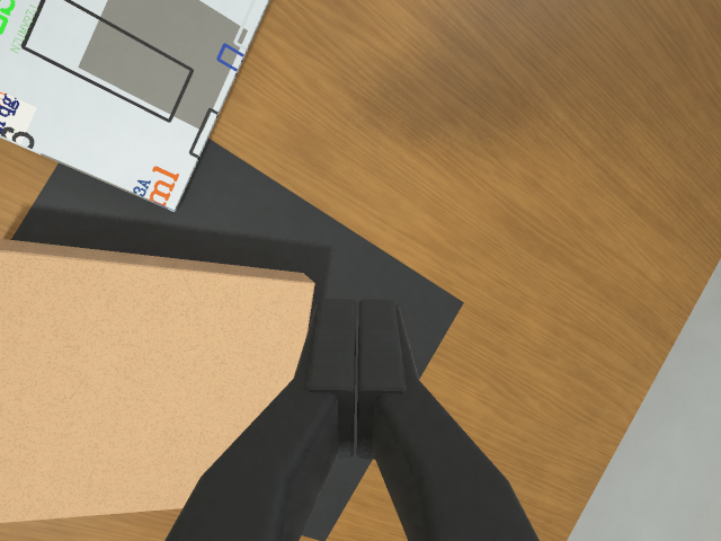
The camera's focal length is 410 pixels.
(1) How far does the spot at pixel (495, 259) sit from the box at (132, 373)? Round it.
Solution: The distance is about 10 in.
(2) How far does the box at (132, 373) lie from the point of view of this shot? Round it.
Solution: It's roughly 8 in from the lens.
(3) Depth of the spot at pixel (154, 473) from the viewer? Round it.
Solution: Looks like 8 in.
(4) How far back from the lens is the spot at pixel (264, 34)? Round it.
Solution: 9 in from the camera.
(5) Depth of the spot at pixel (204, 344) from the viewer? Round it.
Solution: It's roughly 8 in from the lens.
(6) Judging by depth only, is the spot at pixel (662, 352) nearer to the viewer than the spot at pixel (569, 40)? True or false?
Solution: False.
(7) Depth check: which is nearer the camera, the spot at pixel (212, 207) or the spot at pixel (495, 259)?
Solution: Closer: the spot at pixel (212, 207)
